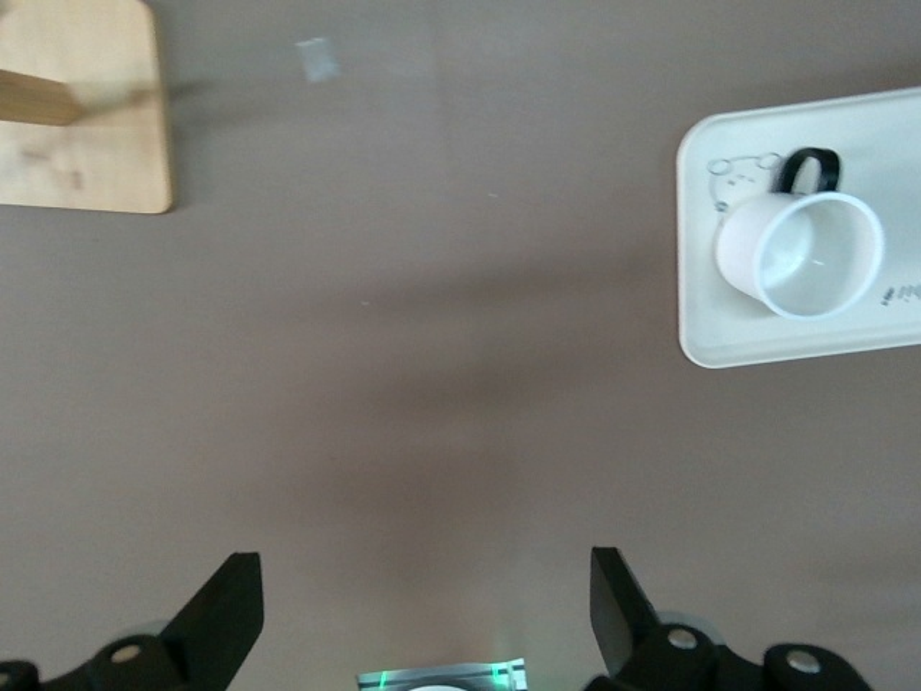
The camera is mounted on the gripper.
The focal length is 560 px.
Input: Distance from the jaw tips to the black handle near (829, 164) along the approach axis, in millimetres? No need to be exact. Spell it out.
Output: Two hundred sixty millimetres
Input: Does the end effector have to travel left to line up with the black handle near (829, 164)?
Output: No
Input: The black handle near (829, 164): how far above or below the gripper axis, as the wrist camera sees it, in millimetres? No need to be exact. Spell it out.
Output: Up one hundred seventy-eight millimetres
